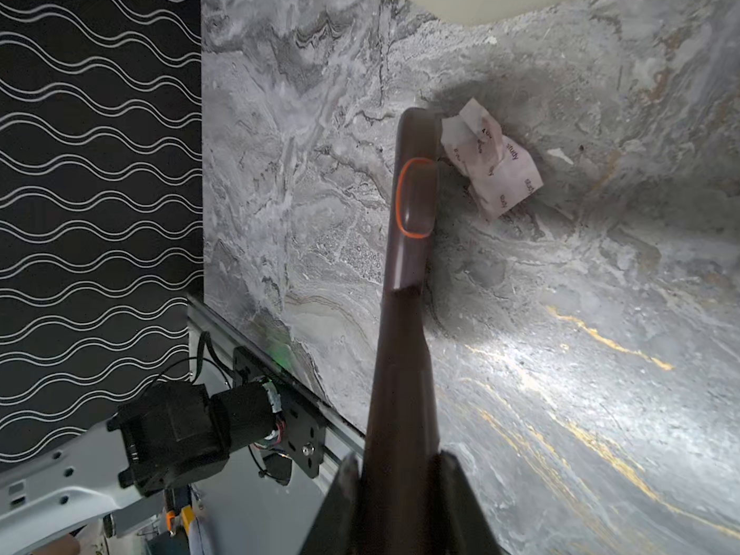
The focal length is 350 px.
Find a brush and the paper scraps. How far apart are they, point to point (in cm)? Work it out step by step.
Brush: pixel (412, 202), depth ≈ 16.6 cm
Paper scraps: pixel (493, 163), depth ≈ 22.0 cm
Gap in the image plane ≈ 6.2 cm
Depth gap = 22.0 - 16.6 = 5.4 cm
Total distance = √(gap in the image plane² + depth gap²) = √(6.2² + 5.4²) = 8.2 cm
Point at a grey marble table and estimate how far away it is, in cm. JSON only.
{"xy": [677, 350], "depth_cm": 16.7}
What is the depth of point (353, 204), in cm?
31.1
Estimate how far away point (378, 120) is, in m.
0.283
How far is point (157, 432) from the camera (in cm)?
32.0
